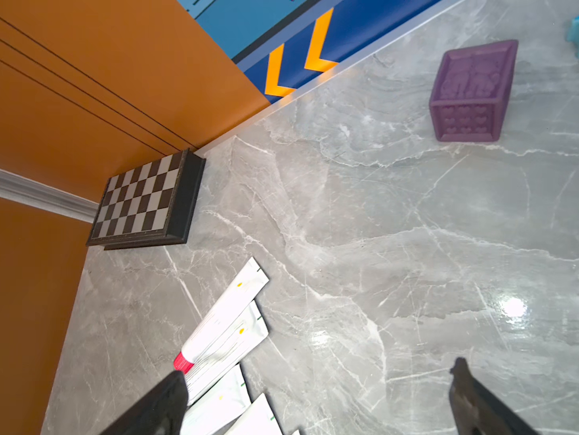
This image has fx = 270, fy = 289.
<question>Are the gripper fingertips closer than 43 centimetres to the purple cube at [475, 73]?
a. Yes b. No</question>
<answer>a. Yes</answer>
